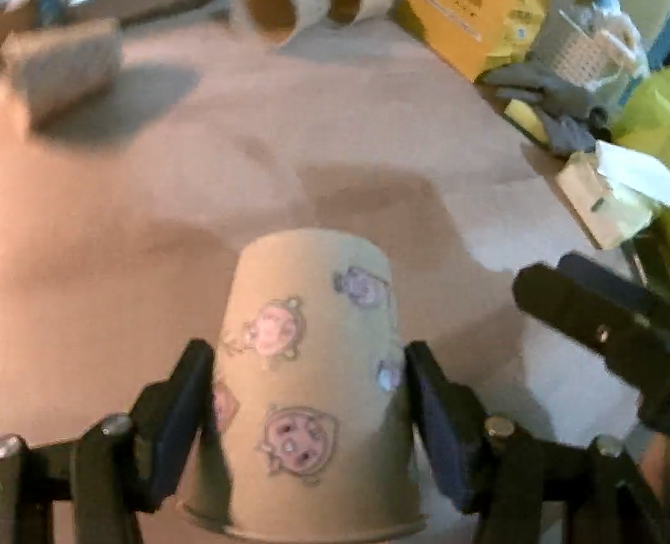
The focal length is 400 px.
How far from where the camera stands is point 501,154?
0.334 meters

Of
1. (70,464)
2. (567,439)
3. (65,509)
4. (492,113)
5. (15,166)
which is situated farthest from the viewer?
(492,113)

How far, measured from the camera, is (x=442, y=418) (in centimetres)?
7.8

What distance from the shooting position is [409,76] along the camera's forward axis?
1.167 ft

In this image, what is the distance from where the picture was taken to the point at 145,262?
0.637 ft

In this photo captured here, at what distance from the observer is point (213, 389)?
0.298ft

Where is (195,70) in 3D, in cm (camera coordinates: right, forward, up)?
(-11.2, 27.8, 16.6)

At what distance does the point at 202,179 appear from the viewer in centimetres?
23.0

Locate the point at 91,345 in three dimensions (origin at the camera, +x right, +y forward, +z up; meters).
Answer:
(-0.119, 0.165, -0.038)

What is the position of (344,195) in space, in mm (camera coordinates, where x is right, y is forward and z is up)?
(7, 255, 50)

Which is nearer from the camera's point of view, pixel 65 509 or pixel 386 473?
pixel 386 473

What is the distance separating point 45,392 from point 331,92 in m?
0.299

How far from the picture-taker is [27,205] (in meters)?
0.183

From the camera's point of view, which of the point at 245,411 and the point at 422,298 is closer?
the point at 245,411

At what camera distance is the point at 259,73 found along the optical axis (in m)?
0.296

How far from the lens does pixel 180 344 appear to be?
18.1 cm

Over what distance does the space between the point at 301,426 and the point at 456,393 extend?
36 mm

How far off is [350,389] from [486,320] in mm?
183

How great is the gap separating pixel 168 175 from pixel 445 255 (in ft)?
0.611

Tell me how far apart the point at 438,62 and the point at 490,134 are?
0.118 m

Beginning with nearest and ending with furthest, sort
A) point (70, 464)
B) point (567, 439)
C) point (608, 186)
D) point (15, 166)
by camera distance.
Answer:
1. point (70, 464)
2. point (15, 166)
3. point (567, 439)
4. point (608, 186)

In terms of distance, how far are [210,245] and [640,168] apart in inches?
14.62

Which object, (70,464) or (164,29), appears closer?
(70,464)
